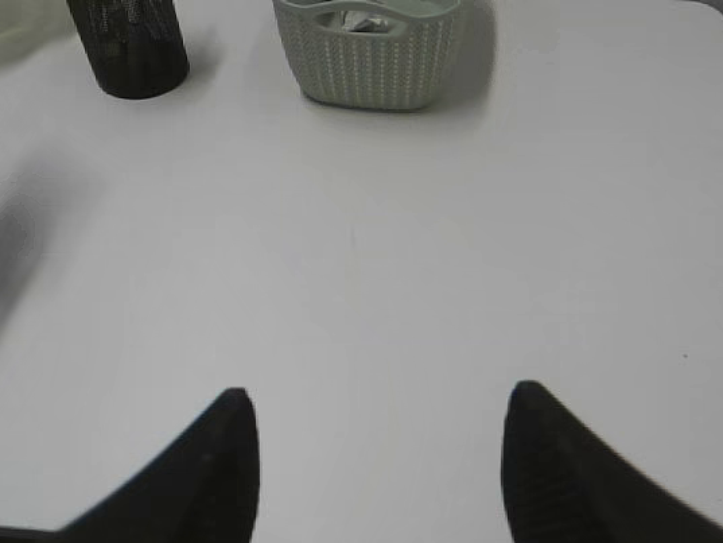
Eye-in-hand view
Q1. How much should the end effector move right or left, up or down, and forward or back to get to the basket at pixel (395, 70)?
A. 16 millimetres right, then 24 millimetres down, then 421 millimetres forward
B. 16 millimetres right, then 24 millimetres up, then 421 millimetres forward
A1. B.

